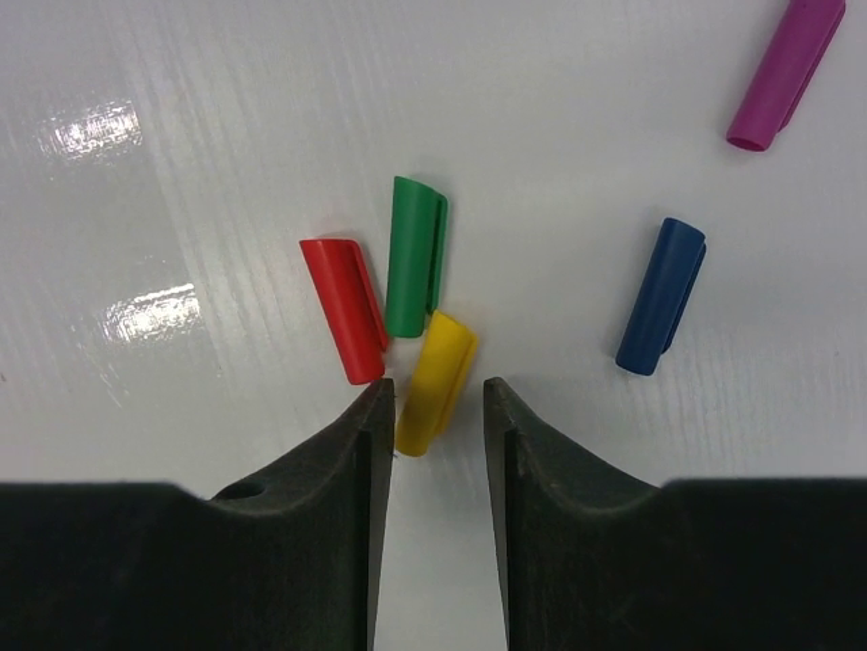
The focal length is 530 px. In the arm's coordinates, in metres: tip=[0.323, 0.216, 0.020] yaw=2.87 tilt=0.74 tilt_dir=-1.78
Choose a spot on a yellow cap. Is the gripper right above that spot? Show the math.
Yellow cap: pixel (443, 365)
Spot straight below the gripper: (438, 389)
Offset right in the picture: about 0.001 m
Offset up in the picture: about 0.008 m
Picture right, in the arm's axes = (cos(yaw), sin(yaw)) = (cos(2.87), sin(2.87)) = (-0.963, 0.268)
Picture up, in the arm's axes = (-sin(yaw), cos(yaw)) = (-0.268, -0.963)
Move = offset right * picture right + offset up * picture up = 0.001 * (-0.963, 0.268) + 0.008 * (-0.268, -0.963) = (-0.003, -0.007) m
Goal = tip + move = (0.323, 0.216) + (-0.003, -0.007) = (0.320, 0.209) m
Length of the move = sqrt((-0.003)^2 + (-0.007)^2) = 0.008 m
Lined up (within 0.02 m)? 0.008 < 0.02, so yes
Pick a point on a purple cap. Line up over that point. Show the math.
Purple cap: pixel (810, 21)
Spot straight below the gripper: (438, 389)
Offset right in the picture: about 0.089 m
Offset up in the picture: about 0.092 m
Picture right, in the arm's axes = (cos(yaw), sin(yaw)) = (cos(2.87), sin(2.87)) = (-0.963, 0.268)
Picture up, in the arm's axes = (-sin(yaw), cos(yaw)) = (-0.268, -0.963)
Move = offset right * picture right + offset up * picture up = 0.089 * (-0.963, 0.268) + 0.092 * (-0.268, -0.963) = (-0.110, -0.065) m
Goal = tip + move = (0.323, 0.216) + (-0.110, -0.065) = (0.213, 0.151) m
Length of the move = sqrt((-0.110)^2 + (-0.065)^2) = 0.128 m
Lined up already (within 0.02 m)? 0.128 >= 0.02, so no
